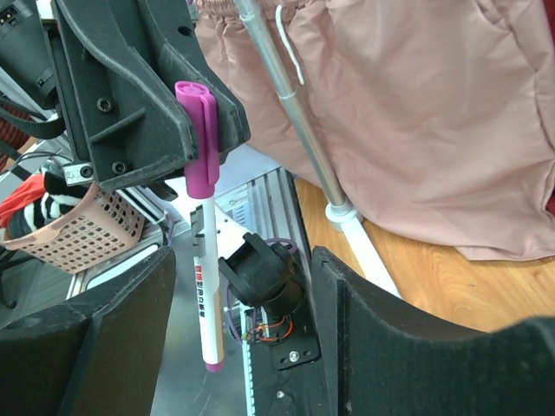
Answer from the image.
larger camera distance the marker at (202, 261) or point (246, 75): Point (246, 75)
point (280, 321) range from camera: 547 mm
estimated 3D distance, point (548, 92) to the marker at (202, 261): 358 mm
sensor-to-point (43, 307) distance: 2273 mm
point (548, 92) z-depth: 345 mm
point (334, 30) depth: 381 mm
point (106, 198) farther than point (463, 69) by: 397 mm
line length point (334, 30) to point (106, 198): 588 mm
